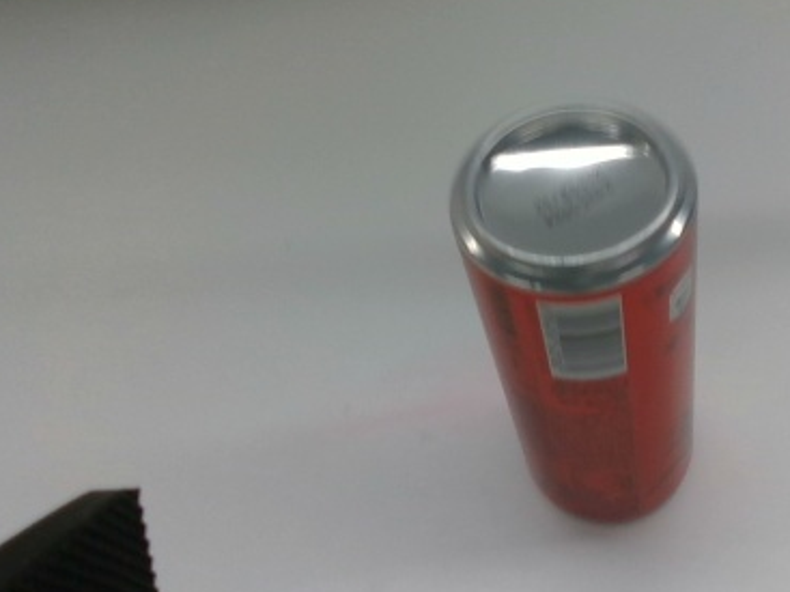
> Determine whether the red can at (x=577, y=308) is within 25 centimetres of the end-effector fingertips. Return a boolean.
True
